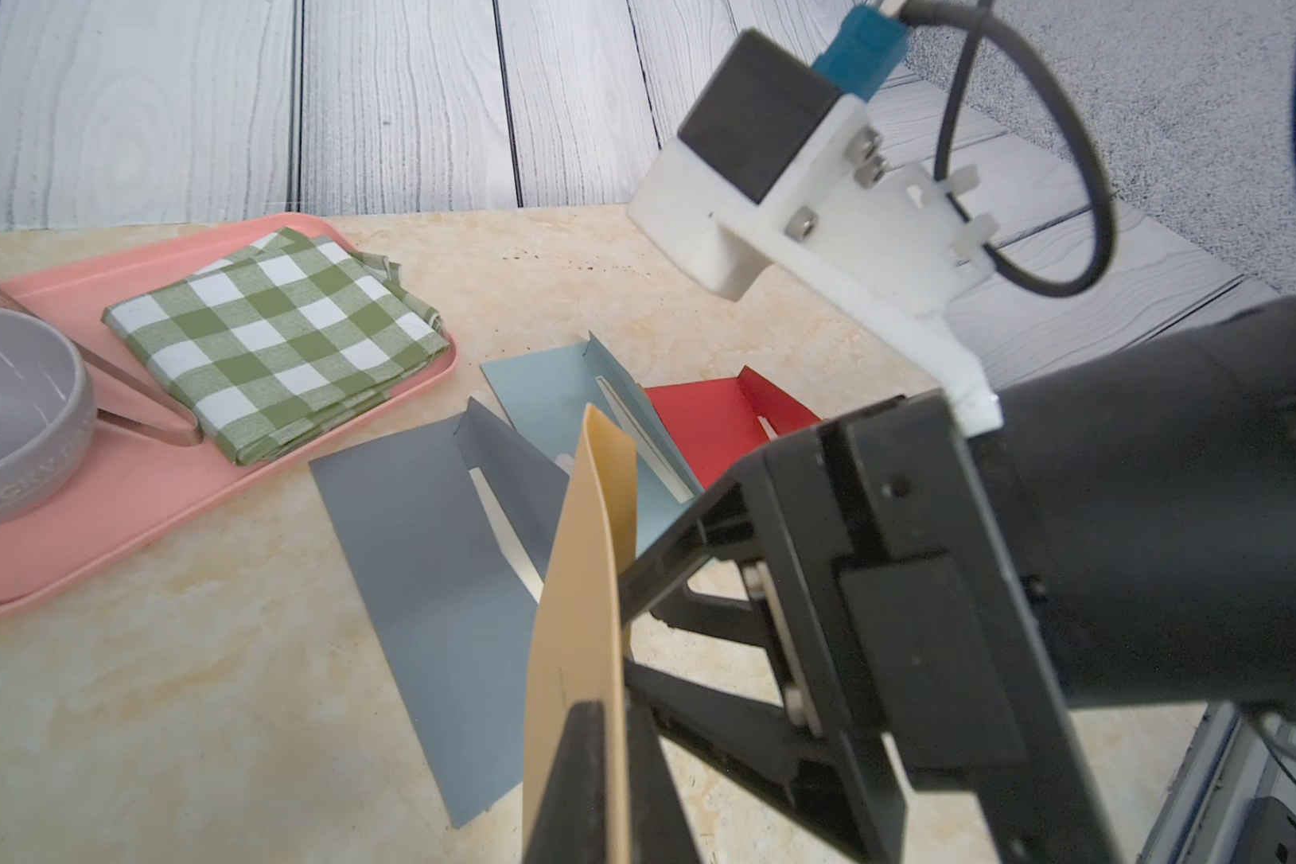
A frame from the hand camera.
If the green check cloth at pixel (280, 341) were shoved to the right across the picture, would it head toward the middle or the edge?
The middle
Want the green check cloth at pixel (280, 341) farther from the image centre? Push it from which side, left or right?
Right
